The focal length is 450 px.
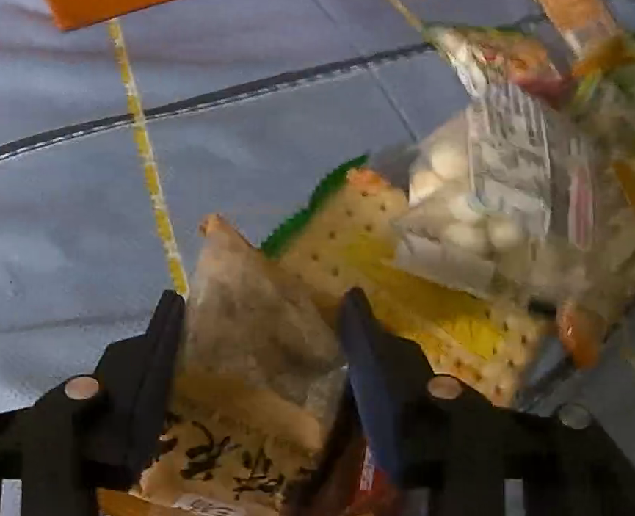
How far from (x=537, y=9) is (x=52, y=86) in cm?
30.2

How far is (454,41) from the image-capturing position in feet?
0.652

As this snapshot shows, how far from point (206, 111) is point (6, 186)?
0.092 metres

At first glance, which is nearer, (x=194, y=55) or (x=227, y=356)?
(x=227, y=356)

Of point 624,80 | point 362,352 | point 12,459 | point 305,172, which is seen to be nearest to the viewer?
point 12,459

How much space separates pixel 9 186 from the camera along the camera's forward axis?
0.500ft

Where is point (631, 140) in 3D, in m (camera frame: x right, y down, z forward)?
(0.158, -0.050, 0.179)

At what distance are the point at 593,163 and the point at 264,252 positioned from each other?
0.124m

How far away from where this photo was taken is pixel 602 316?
14.8 centimetres

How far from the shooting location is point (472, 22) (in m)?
0.228

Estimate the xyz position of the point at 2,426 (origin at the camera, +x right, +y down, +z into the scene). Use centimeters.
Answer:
(-5.8, 3.5, 6.7)

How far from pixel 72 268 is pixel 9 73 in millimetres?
123

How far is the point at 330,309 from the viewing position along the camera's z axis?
0.129 meters

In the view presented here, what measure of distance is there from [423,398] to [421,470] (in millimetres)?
15

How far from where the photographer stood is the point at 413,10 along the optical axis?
0.225 meters

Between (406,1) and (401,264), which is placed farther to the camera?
(406,1)

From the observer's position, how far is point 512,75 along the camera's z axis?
0.184 metres

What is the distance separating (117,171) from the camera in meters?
0.161

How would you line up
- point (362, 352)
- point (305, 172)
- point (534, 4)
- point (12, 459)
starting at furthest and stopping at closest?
1. point (534, 4)
2. point (305, 172)
3. point (362, 352)
4. point (12, 459)

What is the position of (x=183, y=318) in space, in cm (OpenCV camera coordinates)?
(-3.2, 1.5, 10.5)

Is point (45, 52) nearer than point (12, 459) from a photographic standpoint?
No

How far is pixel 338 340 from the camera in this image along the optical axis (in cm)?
11.7

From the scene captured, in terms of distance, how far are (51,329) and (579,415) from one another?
0.153m
